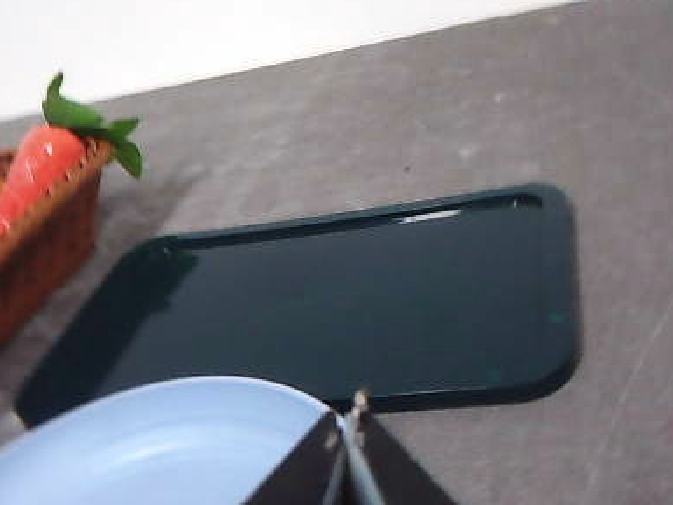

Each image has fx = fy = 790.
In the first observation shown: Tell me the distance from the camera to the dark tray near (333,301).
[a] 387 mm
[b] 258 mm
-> a
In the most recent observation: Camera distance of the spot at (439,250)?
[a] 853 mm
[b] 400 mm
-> b
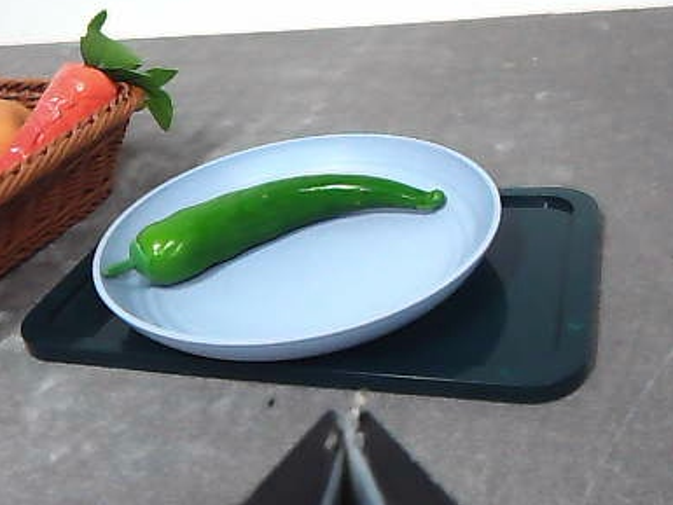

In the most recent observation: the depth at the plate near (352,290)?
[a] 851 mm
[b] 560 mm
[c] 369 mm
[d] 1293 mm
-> c
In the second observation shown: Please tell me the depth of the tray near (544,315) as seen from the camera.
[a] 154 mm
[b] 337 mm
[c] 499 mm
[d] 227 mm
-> b
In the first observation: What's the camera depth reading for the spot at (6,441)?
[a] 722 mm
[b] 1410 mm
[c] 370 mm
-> c
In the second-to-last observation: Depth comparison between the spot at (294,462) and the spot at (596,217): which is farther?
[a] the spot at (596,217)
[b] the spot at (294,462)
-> a
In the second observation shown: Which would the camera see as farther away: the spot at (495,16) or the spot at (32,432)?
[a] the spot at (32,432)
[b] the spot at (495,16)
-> b
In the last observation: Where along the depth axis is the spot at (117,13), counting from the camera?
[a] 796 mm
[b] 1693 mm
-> a
